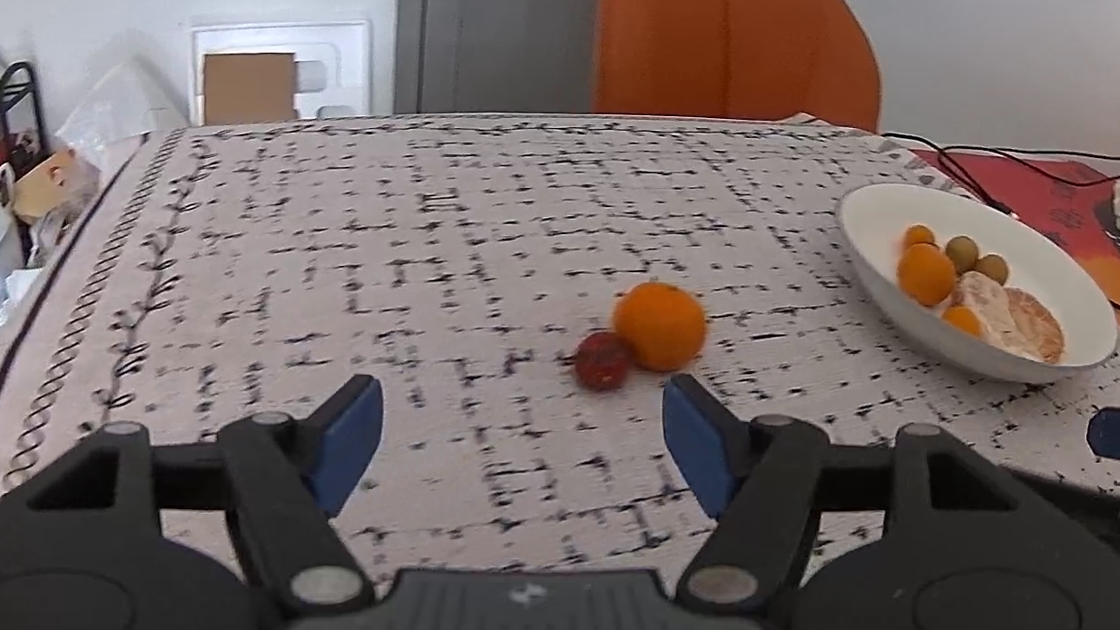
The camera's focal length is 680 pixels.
> Is it true that the orange chair at pixel (x=729, y=31) is closer to the camera than the small red fruit at pixel (x=604, y=359)?
No.
> Cutting away the image from the top down, is the small red fruit at pixel (x=604, y=359) gone before the orange chair at pixel (x=729, y=31)?
No.
